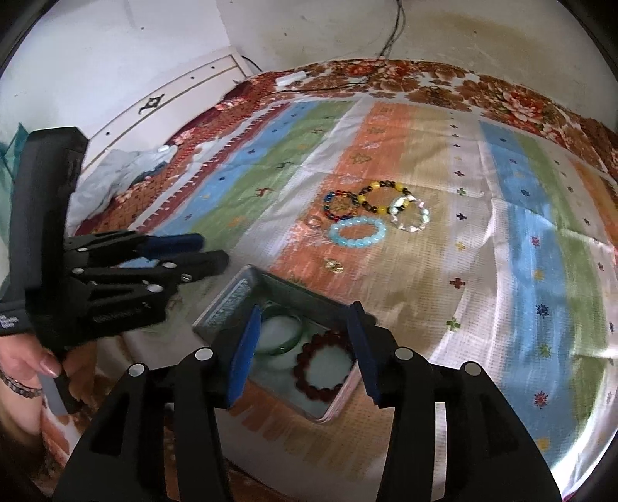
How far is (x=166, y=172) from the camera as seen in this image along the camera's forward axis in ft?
1.970

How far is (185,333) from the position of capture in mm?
263

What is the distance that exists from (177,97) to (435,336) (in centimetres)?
122.7

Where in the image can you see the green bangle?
[288,344]

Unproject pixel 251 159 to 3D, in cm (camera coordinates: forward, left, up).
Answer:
(51.7, 13.4, 22.0)

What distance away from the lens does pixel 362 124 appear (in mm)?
521

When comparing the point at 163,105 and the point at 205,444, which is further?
the point at 163,105

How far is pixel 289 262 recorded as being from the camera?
1.026 ft

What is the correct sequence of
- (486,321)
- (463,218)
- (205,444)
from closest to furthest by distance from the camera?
(205,444)
(486,321)
(463,218)

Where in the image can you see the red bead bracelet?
(309, 382)

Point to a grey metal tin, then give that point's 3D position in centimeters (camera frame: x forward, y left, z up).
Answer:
(236, 295), at (23.1, 7.3, -4.3)

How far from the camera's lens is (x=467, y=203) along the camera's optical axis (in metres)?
0.306

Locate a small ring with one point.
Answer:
(315, 222)

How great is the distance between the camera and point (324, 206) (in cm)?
36.4

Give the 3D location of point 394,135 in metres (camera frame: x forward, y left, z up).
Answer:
(0.468, -0.196, 0.267)

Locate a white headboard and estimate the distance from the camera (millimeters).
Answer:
(162,112), 759 millimeters

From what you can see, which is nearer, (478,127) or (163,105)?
(478,127)

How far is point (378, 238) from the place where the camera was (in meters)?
0.306

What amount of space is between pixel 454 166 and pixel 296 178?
1.003 feet

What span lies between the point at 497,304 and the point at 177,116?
3.965ft

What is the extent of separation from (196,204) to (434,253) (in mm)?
444

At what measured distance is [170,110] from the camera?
785 mm

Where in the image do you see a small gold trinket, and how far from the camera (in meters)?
(334,265), 0.297 meters
